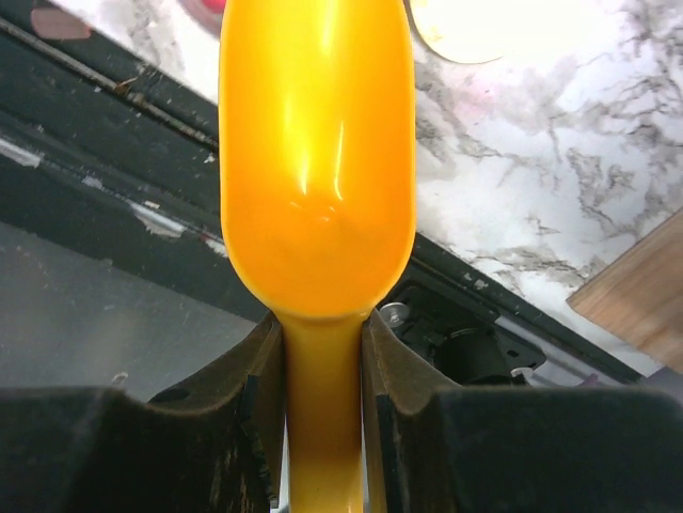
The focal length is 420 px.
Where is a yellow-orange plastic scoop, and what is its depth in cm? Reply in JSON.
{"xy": [316, 100], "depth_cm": 13.6}
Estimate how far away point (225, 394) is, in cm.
7.3
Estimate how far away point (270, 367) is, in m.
0.09
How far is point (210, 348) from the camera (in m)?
0.39
